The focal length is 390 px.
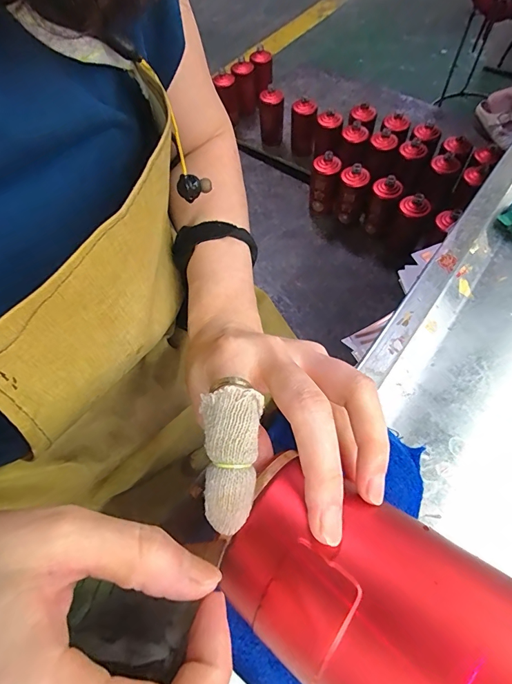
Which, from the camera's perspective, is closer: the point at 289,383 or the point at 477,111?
the point at 289,383

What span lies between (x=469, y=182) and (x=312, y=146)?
52.2 centimetres

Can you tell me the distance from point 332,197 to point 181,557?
1189 mm

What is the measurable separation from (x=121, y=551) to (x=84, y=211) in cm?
15.7

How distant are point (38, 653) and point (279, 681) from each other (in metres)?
0.12

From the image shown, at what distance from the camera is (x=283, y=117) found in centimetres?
138.2

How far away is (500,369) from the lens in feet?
1.04

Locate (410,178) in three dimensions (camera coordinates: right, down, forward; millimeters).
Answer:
(445, -469, 1117)

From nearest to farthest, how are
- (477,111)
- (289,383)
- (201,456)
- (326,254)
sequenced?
(289,383) → (201,456) → (326,254) → (477,111)

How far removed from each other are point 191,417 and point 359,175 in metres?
0.92

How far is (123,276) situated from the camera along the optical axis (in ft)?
0.62

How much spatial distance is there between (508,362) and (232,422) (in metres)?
0.27

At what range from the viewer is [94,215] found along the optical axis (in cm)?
20.1

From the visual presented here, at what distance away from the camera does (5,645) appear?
11.2 centimetres

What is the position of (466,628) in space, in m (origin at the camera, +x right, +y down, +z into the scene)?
(0.078, 0.106, 0.144)

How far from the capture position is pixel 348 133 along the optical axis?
119.1 centimetres

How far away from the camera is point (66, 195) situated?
0.619 ft

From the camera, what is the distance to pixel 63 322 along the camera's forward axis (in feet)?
0.54

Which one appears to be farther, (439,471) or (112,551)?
(439,471)

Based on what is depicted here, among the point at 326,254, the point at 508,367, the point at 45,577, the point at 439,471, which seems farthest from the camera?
the point at 326,254

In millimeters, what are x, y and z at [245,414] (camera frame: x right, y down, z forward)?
(-4, 30, 161)

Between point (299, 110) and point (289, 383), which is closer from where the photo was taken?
point (289, 383)

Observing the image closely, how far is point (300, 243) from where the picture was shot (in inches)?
46.95
